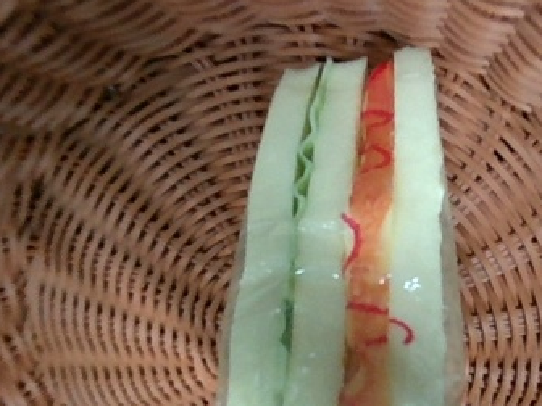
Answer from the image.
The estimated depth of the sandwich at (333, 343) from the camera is 13.4cm.
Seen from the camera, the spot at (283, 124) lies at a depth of 17.7cm.
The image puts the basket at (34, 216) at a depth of 24.0cm.
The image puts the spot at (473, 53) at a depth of 18.1cm.
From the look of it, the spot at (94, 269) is 23.9cm from the camera.
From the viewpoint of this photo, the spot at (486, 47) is 17.4cm away.
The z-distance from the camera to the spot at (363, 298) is 13.8cm.
